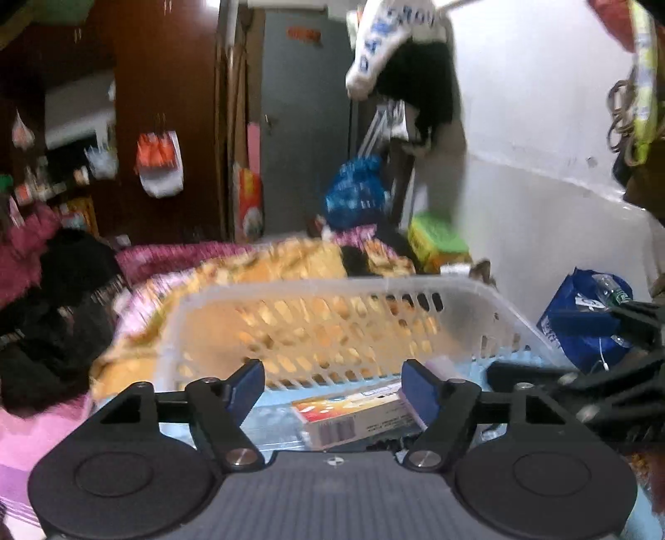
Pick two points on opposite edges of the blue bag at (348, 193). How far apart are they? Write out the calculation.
Physical size ≈ 29.7 cm
Edges: (324, 199), (383, 186)
Size in the image = √((383 - 324)² + (199 - 186)²) = 60 px
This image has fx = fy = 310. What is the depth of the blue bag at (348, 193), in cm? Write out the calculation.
Distance from the camera = focal length · physical size / size in the image = 310 · 29.7 / 60 = 153.4 cm
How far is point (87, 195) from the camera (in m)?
1.676
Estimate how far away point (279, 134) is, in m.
2.131
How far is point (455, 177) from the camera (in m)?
1.112
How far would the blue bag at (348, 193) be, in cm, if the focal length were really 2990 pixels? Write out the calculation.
Distance from the camera = focal length · physical size / size in the image = 2990 · 29.7 / 60 = 1480.0 cm
